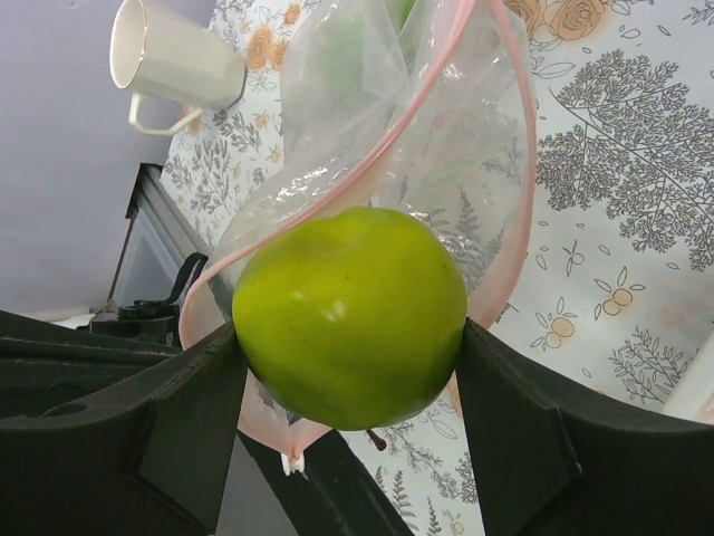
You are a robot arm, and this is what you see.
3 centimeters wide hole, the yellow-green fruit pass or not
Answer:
no
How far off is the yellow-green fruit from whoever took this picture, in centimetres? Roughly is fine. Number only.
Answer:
11
